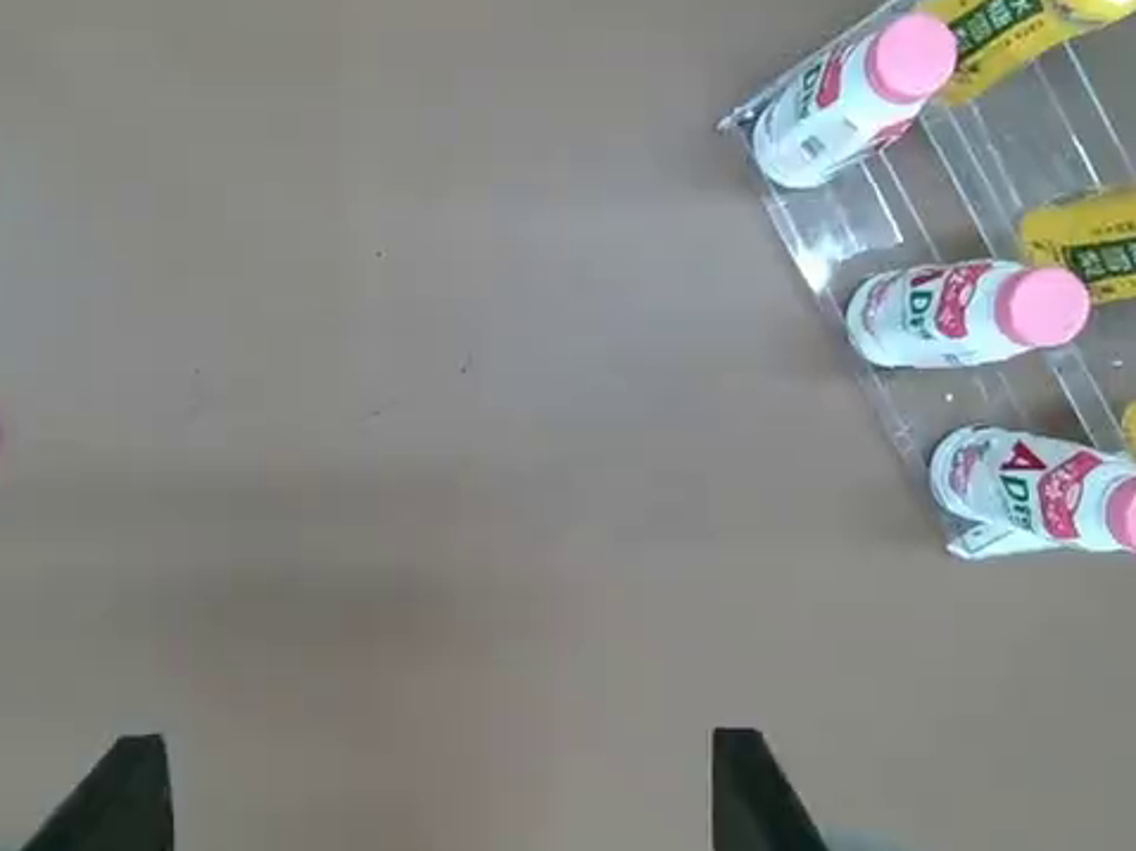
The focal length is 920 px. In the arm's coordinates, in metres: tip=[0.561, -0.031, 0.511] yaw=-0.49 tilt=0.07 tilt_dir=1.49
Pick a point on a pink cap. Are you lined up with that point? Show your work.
Pink cap: pixel (911, 60)
Going straight down, the gripper lands at: (511, 456)
Offset right in the image ≈ 0.199 m
Offset up in the image ≈ 0.209 m
Image right, in the arm's axes = (cos(yaw), sin(yaw)) = (cos(-0.49), sin(-0.49)) = (0.882, -0.471)
Image up, in the arm's axes = (-sin(yaw), cos(yaw)) = (0.471, 0.882)
Move = offset right × image right + offset up × image up = 0.199 × (0.882, -0.471) + 0.209 × (0.471, 0.882) = (0.274, 0.091) m
New position = tip + move = (0.561, -0.031) + (0.274, 0.091) = (0.835, 0.060) m
Distance to move = √(0.274² + 0.091²) = 0.289 m
Lined up (within 0.02 m)? 0.289 ≥ 0.02, so no
